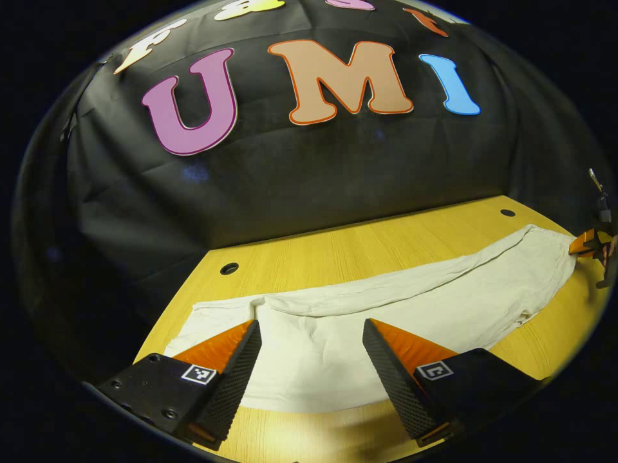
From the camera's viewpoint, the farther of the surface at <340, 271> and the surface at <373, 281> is the surface at <340, 271>.
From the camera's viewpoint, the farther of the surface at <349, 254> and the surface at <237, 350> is the surface at <349, 254>.
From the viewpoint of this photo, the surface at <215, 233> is 56.0cm away.
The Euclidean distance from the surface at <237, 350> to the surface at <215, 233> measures 52.5cm.
